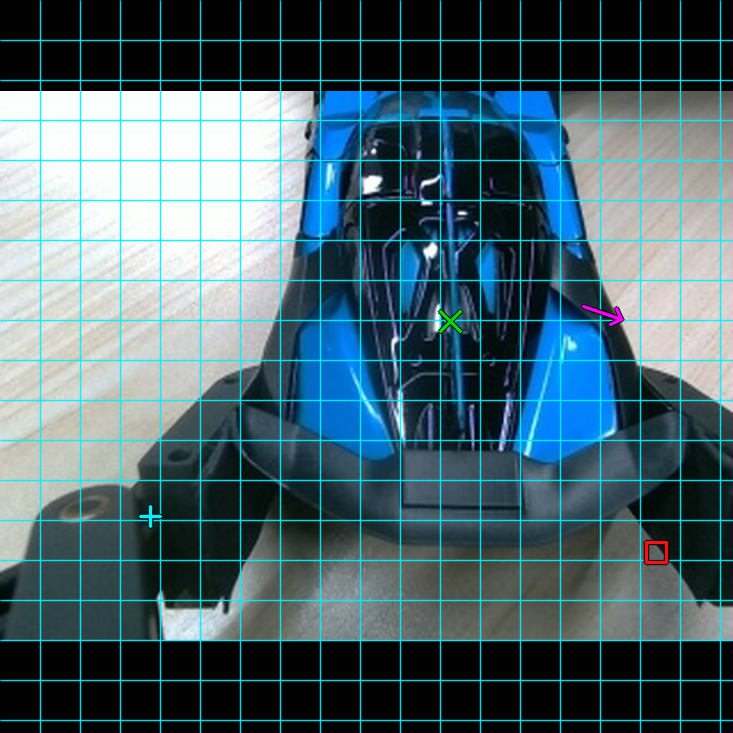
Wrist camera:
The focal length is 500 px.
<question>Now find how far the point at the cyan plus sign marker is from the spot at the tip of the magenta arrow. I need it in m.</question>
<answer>approximately 0.113 m</answer>
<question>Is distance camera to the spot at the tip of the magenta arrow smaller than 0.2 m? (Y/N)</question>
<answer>Y</answer>
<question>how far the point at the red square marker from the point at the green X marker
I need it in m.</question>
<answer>approximately 0.064 m</answer>
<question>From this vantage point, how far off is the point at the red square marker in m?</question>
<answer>approximately 0.094 m</answer>
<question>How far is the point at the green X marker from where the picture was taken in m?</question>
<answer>approximately 0.078 m</answer>
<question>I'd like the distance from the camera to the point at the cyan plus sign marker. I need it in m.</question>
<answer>approximately 0.064 m</answer>
